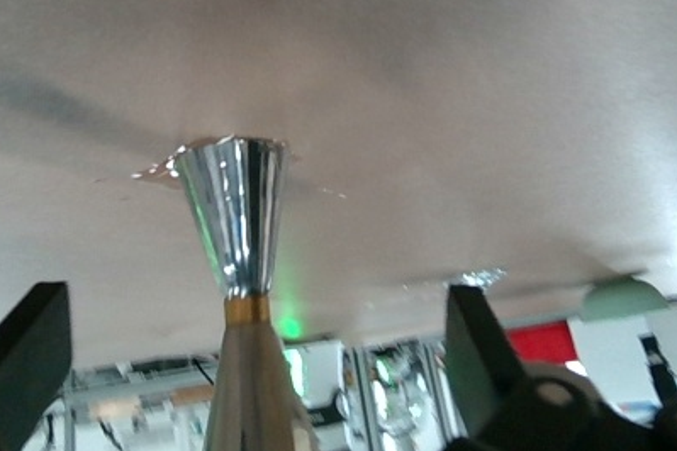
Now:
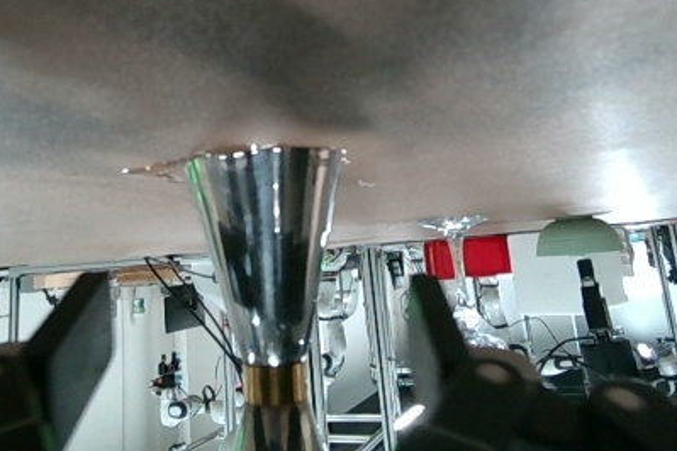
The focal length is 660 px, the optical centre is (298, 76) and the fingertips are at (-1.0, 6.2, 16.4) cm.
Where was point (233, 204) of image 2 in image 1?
[207, 183]
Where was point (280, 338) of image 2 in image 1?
[247, 276]
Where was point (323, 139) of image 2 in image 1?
[287, 133]
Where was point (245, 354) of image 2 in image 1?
[225, 294]
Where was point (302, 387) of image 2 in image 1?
[267, 311]
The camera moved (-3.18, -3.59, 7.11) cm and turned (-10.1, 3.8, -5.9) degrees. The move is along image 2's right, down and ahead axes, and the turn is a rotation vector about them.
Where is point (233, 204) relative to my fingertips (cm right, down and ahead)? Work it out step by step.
Match in image 1: (207, 183)
Lens distortion: small
Corrected for the turn = (207, 183) rotated by (10.1, -3.8, 5.9) degrees = (159, 54)
Disparity in y = 54 − 204 = -150 px
Pixels from centre = 54 − 76 = -22 px
Depth = (focal length × move down − pixels from centre × move ahead) ÷ disparity = (660 × (-3.59) − (-22) × 7.11) ÷ (-150) = (-2369.4 − (-156.42)) ÷ (-150) = -2212.98 ÷ (-150) = 14.8 cm
Right of the camera = (x − centre x) × depth ÷ focal length = (233 − 298) × 14.8 ÷ 660 = -1.5 cm
Down from the camera = (y − centre y) × depth ÷ focal length = (204 − 76) × 14.8 ÷ 660 = 2.9 cm
From the fingertips = (right, down, depth) − fingertips = (-1.5, 2.9, 14.8) − (-1.0, 6.2, 16.4) = (-0.5, -3.3, -1.6) cm
Would closing now pinch that exact spot? no
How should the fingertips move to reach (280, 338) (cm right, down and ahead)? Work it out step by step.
Match in image 1: (247, 276)
Lens distortion: small
Corrected for the turn = (247, 276) rotated by (10.1, -3.8, 5.9) degrees = (191, 147)
Disparity in y = 147 − 338 = -191 px
Pixels from centre = 147 − 76 = 71 px
Depth = (focal length × move down − pixels from centre × move ahead) ÷ disparity = (660 × (-3.59) − 71 × 7.11) ÷ (-191) = (-2369.4 − 504.81) ÷ (-191) = -2874.21 ÷ (-191) = 15.0 cm
Right of the camera = (x − centre x) × depth ÷ focal length = (280 − 298) × 15.0 ÷ 660 = -0.4 cm
Down from the camera = (y − centre y) × depth ÷ focal length = (338 − 76) × 15.0 ÷ 660 = 6.0 cm
From the fingertips = (right, down, depth) − fingertips = (-0.4, 6.0, 15.0) − (-1.0, 6.2, 16.4) = (0.6, -0.2, -1.4) cm
Would closing now pinch that exact spot? yes
